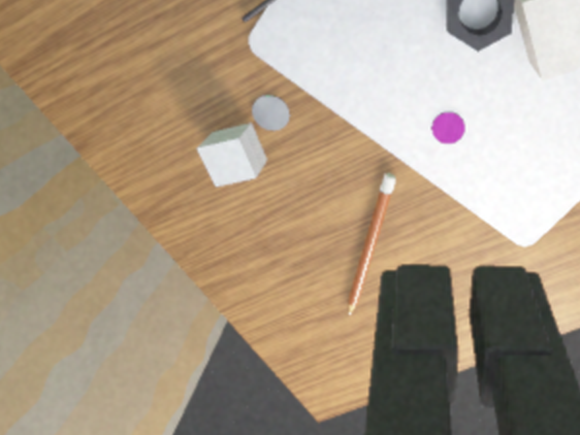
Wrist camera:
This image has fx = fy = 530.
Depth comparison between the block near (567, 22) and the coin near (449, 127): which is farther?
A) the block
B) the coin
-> B)
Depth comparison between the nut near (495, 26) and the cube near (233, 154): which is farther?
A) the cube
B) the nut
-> A)
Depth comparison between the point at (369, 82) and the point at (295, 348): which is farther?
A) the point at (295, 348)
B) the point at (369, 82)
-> A)
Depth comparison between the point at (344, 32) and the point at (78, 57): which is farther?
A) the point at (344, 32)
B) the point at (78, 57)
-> B)
